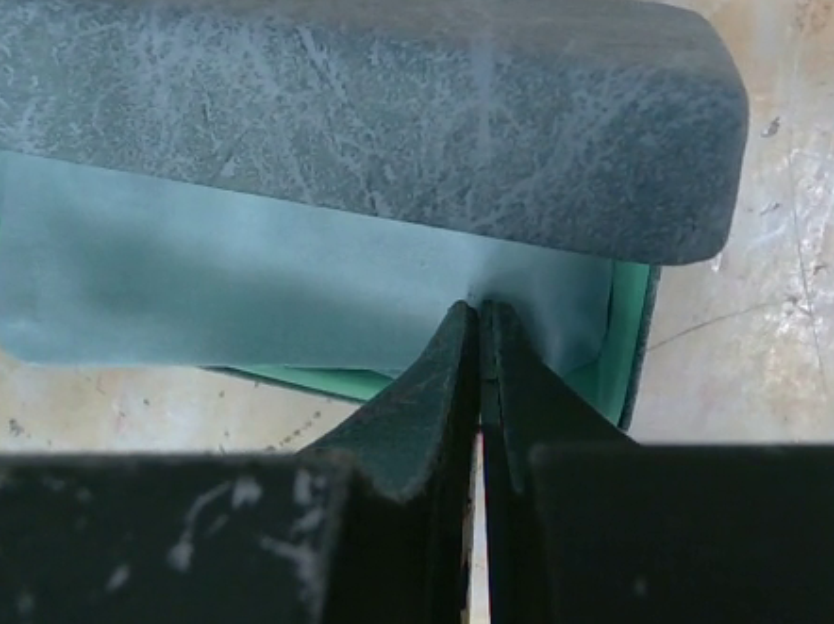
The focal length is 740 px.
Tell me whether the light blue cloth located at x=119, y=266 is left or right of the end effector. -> left
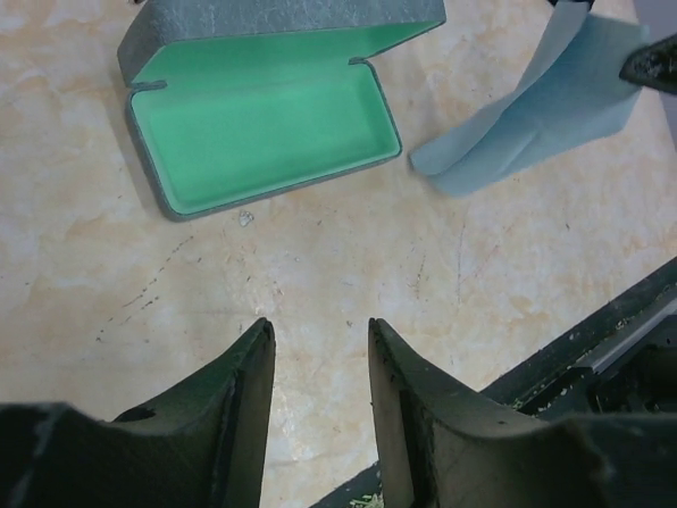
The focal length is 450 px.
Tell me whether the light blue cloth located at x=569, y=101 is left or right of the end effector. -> right
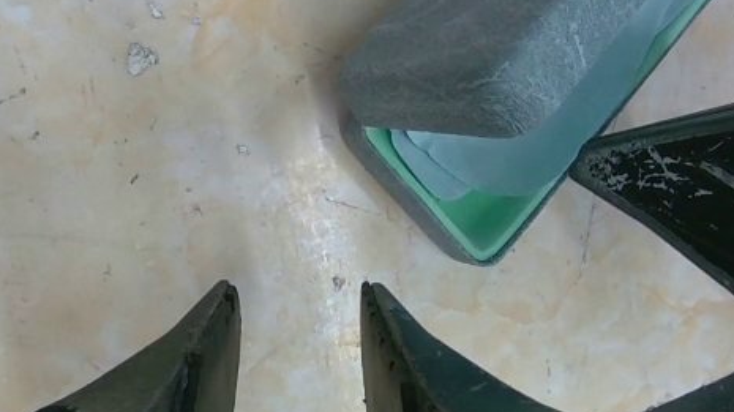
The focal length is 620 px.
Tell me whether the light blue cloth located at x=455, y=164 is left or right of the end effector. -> right
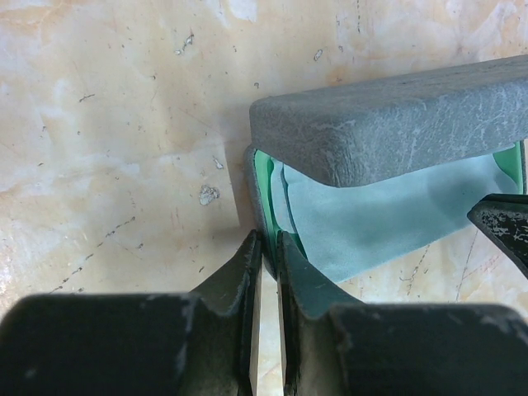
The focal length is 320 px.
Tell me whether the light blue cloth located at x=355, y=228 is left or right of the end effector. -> right
